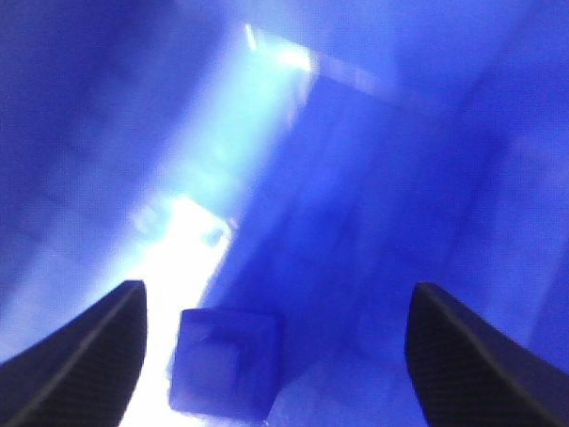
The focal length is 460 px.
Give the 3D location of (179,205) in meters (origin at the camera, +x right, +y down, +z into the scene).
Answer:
(-0.073, -0.006, 0.321)

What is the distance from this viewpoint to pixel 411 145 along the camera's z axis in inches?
12.69

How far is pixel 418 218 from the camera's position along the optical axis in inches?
12.24

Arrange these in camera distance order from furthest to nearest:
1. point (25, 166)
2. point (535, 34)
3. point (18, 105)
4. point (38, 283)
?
1. point (38, 283)
2. point (25, 166)
3. point (18, 105)
4. point (535, 34)

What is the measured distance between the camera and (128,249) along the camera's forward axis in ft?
1.032

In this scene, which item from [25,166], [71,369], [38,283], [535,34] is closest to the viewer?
[71,369]

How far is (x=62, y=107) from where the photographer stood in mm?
281

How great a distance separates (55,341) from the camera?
0.278 feet

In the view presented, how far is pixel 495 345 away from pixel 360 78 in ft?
0.813

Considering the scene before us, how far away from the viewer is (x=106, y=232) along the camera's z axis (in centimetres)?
31.7

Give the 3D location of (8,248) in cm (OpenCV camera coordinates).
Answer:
(-17.3, 2.2, 29.4)

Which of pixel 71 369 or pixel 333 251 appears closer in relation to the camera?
pixel 71 369

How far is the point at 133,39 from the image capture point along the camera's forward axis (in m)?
0.308

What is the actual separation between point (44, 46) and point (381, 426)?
11.31 inches

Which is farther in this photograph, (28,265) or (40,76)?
(28,265)

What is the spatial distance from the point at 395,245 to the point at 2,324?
0.845ft

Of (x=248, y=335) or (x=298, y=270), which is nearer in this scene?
(x=248, y=335)

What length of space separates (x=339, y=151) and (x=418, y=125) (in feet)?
0.186

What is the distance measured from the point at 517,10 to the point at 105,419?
21.4 cm

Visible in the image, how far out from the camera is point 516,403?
2.74 inches

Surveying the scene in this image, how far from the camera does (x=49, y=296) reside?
1.009ft

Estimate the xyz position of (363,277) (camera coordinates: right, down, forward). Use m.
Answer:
(0.051, 0.042, 0.304)

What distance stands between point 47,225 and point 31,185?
37 millimetres
